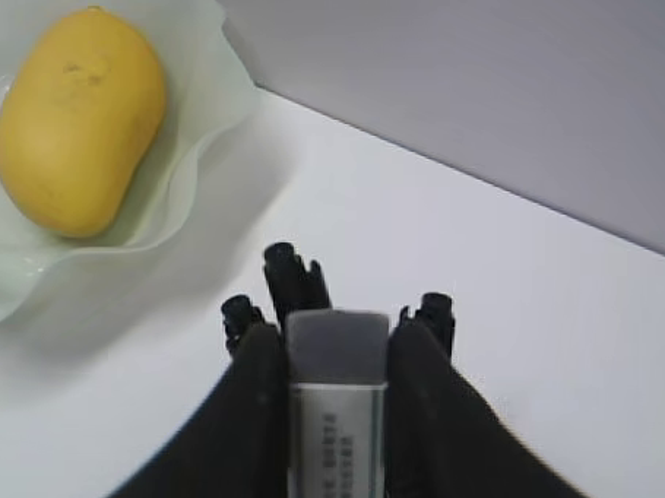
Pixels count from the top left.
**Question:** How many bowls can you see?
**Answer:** Just one.

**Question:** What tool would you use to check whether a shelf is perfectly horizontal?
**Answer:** A spirit level.

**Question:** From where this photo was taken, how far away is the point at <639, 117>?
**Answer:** around 26.8cm

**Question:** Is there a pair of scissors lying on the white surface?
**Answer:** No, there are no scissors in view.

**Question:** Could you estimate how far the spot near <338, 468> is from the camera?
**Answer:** around 11.2cm

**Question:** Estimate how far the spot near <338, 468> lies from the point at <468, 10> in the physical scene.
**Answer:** around 21.4cm

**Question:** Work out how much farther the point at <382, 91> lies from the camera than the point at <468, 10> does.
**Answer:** around 6.6cm

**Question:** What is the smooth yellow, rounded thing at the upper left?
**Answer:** It looks like a mango.

